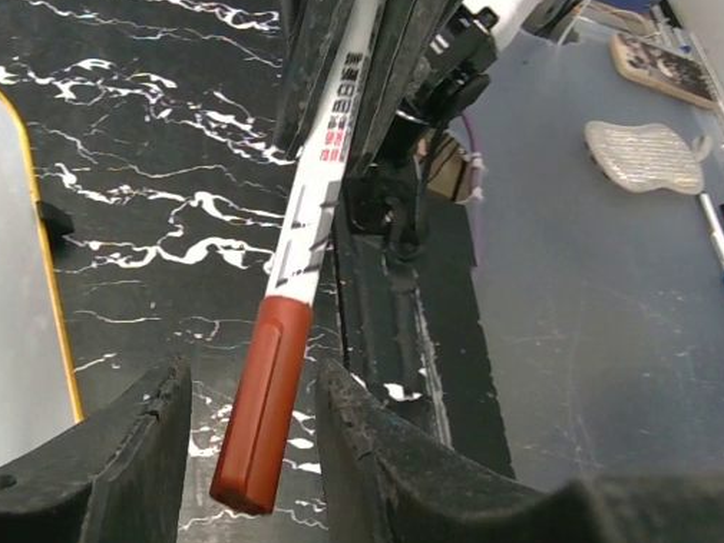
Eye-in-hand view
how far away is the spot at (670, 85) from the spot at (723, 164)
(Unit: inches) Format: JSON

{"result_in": 4.6}

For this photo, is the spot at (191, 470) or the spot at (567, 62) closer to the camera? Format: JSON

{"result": "spot at (191, 470)"}

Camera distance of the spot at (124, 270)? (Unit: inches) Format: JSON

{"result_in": 15.6}

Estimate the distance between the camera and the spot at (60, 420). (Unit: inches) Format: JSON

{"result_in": 11.5}

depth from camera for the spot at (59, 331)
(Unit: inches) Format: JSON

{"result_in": 12.9}

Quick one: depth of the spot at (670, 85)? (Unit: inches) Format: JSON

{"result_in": 32.8}

